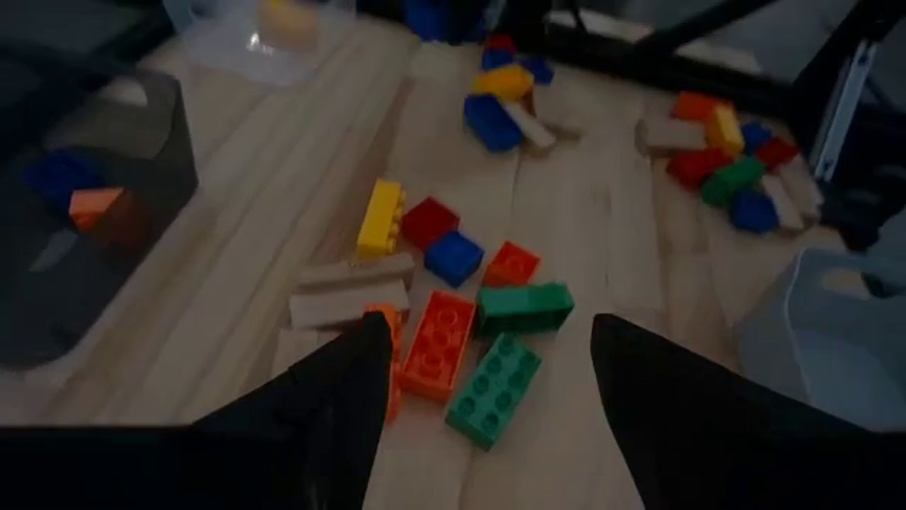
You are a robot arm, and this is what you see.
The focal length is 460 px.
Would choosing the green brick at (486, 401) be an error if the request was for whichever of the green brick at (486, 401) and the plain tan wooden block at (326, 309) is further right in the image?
no

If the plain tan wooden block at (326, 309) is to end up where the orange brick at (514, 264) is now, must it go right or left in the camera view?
right

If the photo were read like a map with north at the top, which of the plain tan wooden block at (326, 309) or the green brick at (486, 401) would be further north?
the plain tan wooden block

